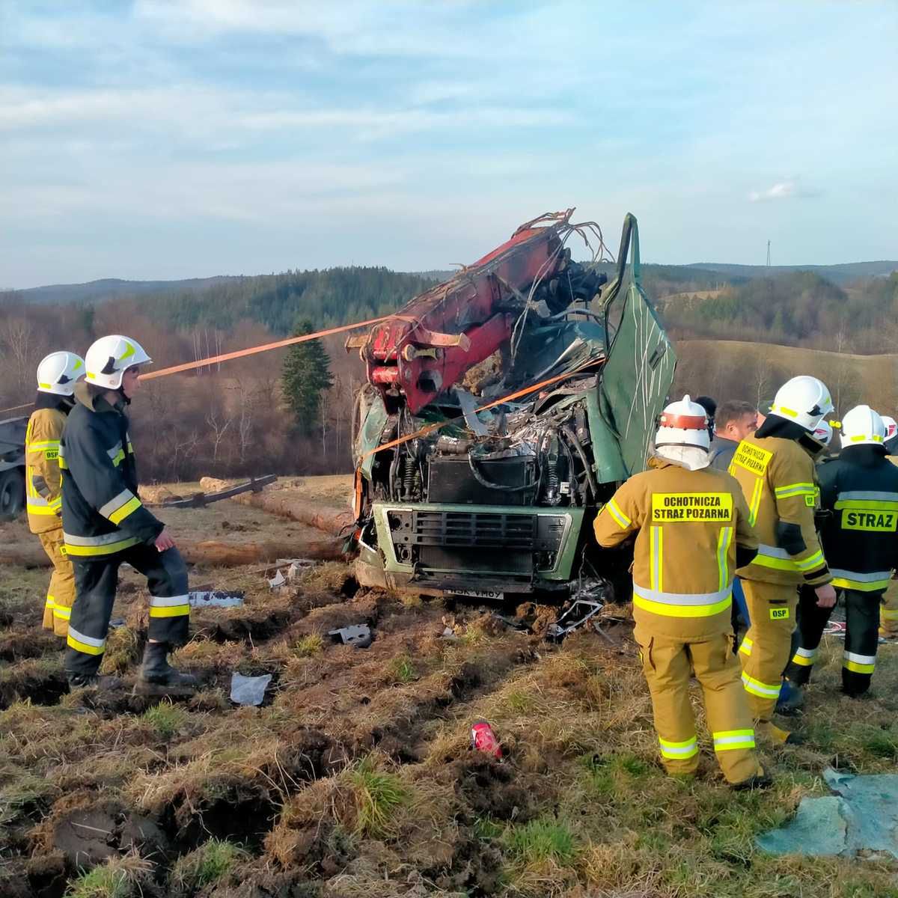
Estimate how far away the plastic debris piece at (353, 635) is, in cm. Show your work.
Edge pixels: (327, 636), (373, 636)
True size ≈ 32.7 cm
Apparent size = 373 - 327 = 46 px
Focal length ≈ 830 px
Depth = focal length * true size / apparent size = 830 * 32.7 / 46 = 590.0 cm
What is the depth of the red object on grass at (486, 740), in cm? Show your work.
Edge pixels: (478, 721), (496, 760)
True size ≈ 20.0 cm
Apparent size = sqrt((496 - 478)^2 + (760 - 721)^2) = 43 px
Depth = focal length * true size / apparent size = 830 * 20.0 / 43 = 386.0 cm
